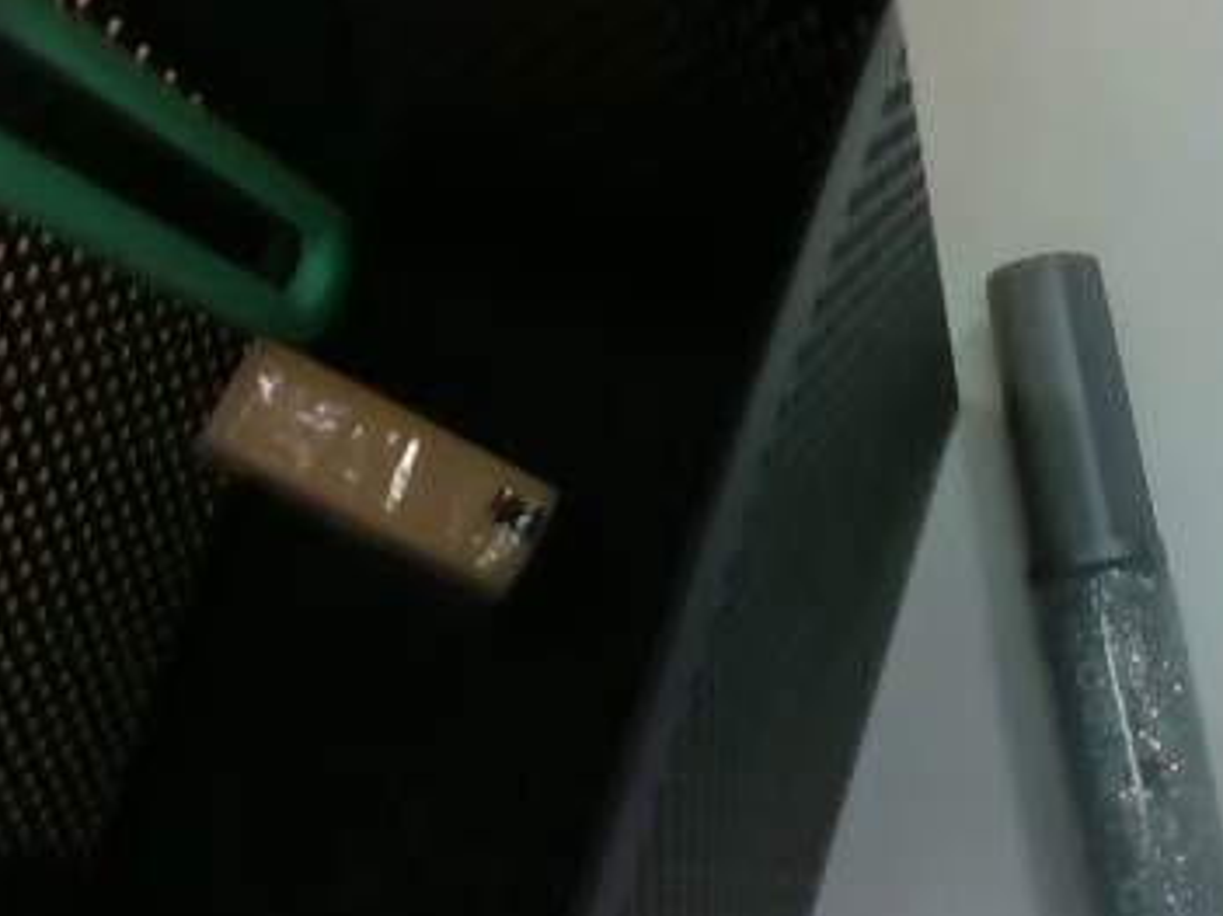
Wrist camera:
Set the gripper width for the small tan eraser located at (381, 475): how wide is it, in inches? around 0.5 inches
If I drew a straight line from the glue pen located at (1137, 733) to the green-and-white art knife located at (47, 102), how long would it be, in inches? around 4.4 inches
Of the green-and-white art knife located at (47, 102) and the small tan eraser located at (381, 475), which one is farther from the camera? the small tan eraser
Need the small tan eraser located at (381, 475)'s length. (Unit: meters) around 0.032 meters
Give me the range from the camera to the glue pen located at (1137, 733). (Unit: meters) around 0.205 meters
